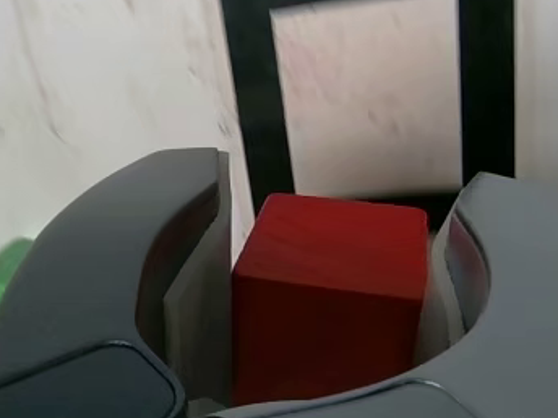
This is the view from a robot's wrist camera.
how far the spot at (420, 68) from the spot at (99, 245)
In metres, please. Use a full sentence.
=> distance from the spot at (420, 68) to the spot at (99, 245) is roughly 0.162 metres
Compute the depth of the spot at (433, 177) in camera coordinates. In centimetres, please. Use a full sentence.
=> The spot at (433, 177) has a depth from the camera of 23.8 centimetres.
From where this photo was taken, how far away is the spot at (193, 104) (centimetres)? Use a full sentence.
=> From the lens, the spot at (193, 104) is about 24.0 centimetres away.
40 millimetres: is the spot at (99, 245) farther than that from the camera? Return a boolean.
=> True
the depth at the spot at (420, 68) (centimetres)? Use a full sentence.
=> Measured from the camera, the spot at (420, 68) is 22.5 centimetres away.
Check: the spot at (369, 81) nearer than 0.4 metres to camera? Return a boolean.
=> True
